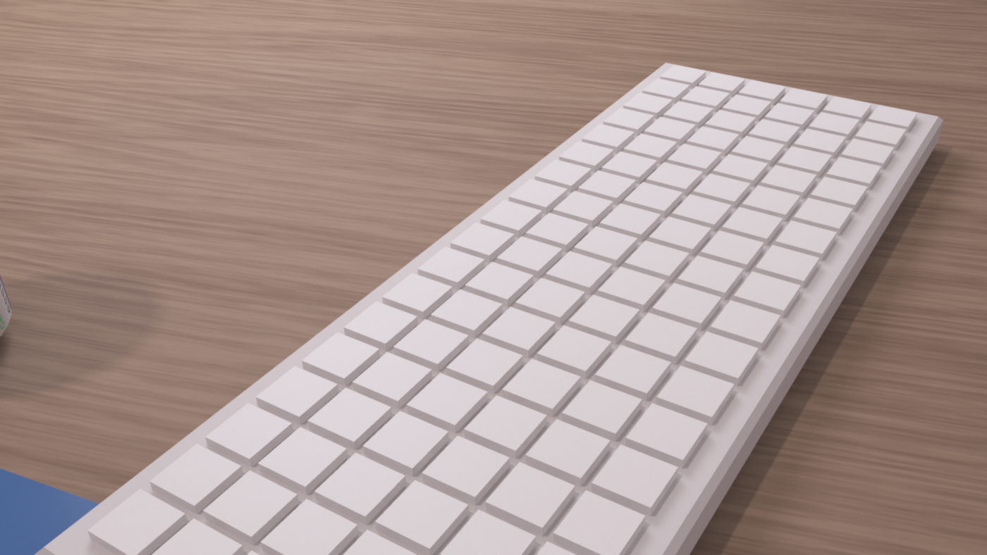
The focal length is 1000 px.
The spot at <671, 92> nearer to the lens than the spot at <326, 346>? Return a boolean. false
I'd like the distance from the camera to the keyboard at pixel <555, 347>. ~29.3 centimetres
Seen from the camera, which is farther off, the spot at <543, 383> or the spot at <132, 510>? the spot at <543, 383>
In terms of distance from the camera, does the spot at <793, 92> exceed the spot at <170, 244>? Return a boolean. true
